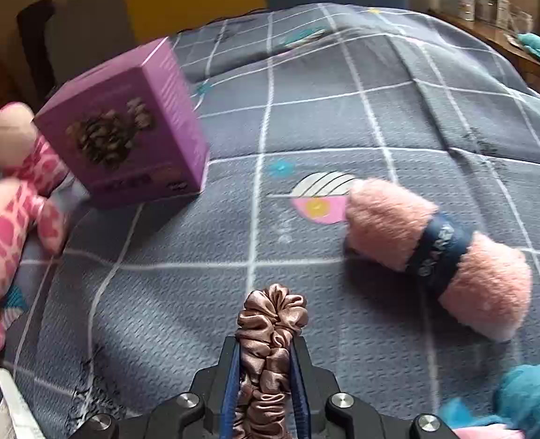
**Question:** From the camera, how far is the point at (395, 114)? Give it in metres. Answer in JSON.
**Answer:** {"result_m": 0.254}

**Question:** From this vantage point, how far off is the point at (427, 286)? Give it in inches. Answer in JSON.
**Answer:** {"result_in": 5.3}

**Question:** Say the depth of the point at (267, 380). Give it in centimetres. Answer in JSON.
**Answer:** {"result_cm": 9.3}

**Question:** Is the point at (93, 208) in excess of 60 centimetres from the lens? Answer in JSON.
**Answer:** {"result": false}

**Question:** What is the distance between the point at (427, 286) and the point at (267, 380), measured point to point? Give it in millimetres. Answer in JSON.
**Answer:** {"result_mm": 99}

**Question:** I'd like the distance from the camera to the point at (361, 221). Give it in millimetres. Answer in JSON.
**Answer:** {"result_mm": 149}

